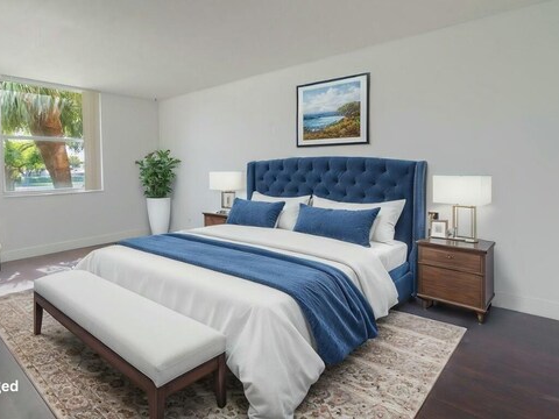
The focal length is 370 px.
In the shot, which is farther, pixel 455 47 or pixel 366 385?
pixel 455 47

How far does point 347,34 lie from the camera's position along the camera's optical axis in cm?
356

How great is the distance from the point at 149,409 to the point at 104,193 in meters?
4.83

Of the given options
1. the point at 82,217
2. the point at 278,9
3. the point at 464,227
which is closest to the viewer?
the point at 278,9

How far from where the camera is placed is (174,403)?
191cm

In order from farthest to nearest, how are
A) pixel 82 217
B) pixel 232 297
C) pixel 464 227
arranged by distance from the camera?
pixel 82 217 → pixel 464 227 → pixel 232 297

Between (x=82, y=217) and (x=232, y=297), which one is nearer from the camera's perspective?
(x=232, y=297)

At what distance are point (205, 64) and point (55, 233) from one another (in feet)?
10.8

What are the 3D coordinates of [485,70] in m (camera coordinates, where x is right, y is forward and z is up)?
(1.74, 3.33, 1.19)

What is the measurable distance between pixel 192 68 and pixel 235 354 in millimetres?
3666

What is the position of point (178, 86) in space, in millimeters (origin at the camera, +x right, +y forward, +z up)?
(-1497, 5417, 1815)

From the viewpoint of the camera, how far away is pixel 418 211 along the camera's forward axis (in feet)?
11.9

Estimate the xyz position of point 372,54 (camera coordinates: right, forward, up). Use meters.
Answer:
(0.94, 3.95, 1.61)

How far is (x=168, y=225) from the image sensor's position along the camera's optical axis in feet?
20.7

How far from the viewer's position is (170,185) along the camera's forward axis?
630 centimetres

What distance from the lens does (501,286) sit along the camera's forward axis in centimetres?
339

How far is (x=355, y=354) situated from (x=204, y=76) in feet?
12.8

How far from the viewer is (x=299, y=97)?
451 cm

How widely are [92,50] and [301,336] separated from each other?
140 inches

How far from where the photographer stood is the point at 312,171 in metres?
4.35

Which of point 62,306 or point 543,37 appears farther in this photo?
point 543,37

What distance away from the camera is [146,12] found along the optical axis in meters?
2.89

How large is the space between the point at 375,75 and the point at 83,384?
12.2ft
